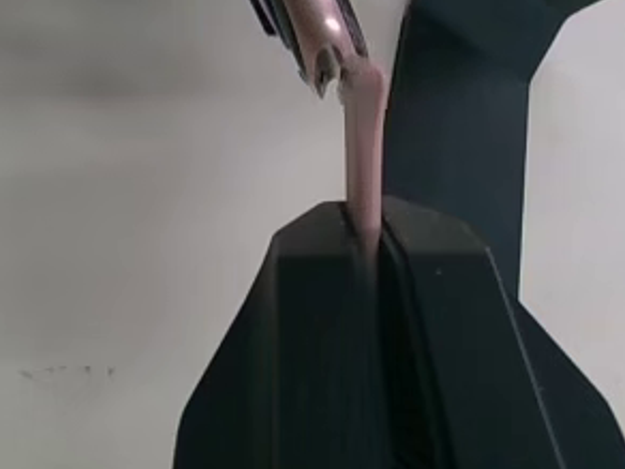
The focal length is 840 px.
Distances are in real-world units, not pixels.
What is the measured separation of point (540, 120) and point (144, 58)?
0.480ft

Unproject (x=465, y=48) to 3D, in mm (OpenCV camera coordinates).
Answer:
(45, -55, 247)

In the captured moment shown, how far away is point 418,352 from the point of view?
2.68 inches

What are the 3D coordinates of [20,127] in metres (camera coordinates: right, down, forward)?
(-0.058, -0.021, 0.164)

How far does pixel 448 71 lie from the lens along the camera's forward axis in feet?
0.80

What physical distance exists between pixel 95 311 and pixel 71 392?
1.6 cm

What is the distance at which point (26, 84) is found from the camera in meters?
0.17

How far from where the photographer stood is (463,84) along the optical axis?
24.5 cm

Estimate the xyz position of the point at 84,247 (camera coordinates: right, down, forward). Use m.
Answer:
(-0.045, 0.002, 0.166)

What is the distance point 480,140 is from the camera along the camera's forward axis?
245mm

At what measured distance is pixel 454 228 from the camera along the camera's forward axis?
8.2 centimetres

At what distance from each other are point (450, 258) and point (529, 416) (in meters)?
0.02

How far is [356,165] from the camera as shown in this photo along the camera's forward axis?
0.279 ft

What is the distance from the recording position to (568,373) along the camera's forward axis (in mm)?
71

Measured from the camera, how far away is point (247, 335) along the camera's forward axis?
7.4 centimetres
